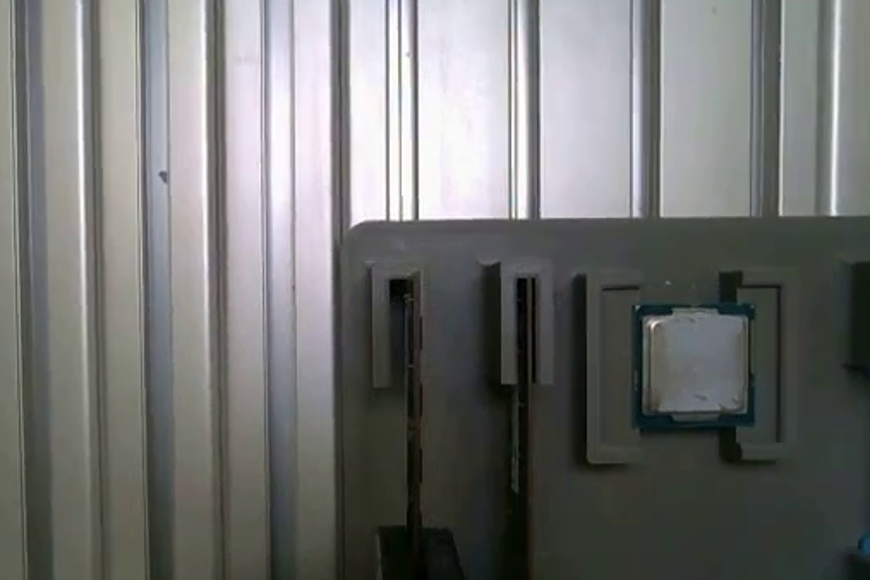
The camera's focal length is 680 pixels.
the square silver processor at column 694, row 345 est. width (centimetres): 3
